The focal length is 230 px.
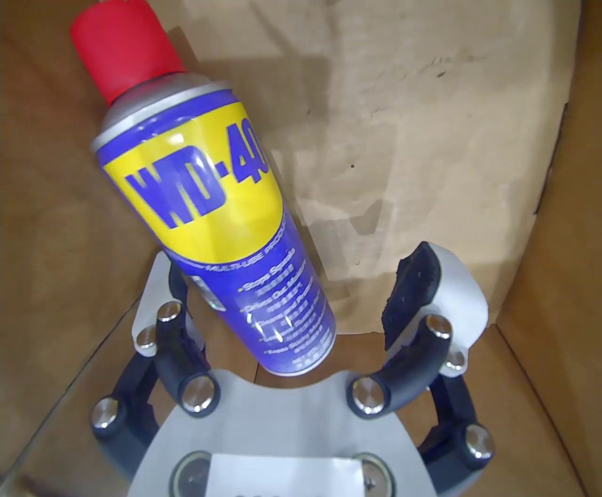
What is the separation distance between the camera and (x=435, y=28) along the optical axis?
0.285 ft

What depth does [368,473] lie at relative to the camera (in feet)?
0.137

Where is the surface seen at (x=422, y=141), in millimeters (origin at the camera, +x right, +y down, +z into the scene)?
(68, -52, 114)

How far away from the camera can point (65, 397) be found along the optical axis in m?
0.069

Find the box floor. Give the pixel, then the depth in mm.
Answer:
[423,140], 114 mm

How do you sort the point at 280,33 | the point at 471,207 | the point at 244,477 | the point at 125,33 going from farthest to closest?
the point at 471,207 > the point at 280,33 > the point at 125,33 > the point at 244,477

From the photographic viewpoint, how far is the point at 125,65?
0.070 m

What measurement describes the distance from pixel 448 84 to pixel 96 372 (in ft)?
0.639

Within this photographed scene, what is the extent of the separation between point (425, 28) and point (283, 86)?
6.7 cm

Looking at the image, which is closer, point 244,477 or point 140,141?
point 244,477

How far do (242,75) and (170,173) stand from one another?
6.9cm

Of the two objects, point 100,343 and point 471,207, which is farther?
point 471,207

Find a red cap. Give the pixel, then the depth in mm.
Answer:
(125, 48), 69 mm

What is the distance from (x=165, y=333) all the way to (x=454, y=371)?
0.317 ft

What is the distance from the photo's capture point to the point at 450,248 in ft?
0.489

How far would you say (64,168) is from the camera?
80 millimetres

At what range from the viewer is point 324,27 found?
0.092m

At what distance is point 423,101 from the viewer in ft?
0.340

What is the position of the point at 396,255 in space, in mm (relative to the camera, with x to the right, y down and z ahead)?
(73, 11, 158)
